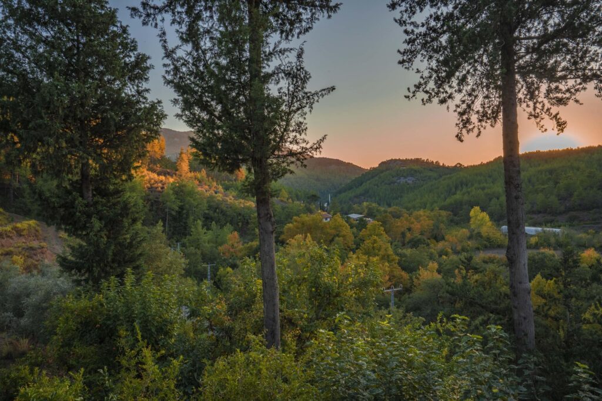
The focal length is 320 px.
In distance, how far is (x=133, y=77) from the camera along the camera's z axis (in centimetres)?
1054

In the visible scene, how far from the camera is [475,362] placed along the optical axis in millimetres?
3924

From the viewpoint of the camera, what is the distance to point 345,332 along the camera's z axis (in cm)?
476

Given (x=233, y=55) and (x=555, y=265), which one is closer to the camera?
(x=233, y=55)

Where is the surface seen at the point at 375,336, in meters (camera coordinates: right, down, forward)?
(1.16, 2.13, 5.04)

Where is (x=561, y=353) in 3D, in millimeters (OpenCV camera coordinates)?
(5060, 2966, 6250)

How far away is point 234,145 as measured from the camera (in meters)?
6.18

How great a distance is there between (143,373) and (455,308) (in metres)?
12.8

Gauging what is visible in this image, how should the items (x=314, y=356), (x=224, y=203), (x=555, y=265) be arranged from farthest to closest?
(x=224, y=203) > (x=555, y=265) > (x=314, y=356)

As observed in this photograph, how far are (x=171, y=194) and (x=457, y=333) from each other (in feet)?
208

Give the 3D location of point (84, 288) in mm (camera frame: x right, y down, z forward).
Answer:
(-6148, 2509, 9164)

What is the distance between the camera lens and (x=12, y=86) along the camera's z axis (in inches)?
348

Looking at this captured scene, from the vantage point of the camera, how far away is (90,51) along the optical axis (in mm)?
9484

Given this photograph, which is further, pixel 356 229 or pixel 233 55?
pixel 356 229

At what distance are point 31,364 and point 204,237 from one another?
144 ft

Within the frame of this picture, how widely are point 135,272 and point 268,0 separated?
8969mm

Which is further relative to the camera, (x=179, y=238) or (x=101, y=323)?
(x=179, y=238)

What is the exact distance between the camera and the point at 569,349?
6273 millimetres

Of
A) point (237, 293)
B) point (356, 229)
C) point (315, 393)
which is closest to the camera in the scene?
point (315, 393)

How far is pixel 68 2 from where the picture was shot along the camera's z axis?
354 inches

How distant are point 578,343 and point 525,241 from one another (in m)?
2.18

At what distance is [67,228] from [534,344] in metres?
12.9

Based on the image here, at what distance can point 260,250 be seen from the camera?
7.13 metres
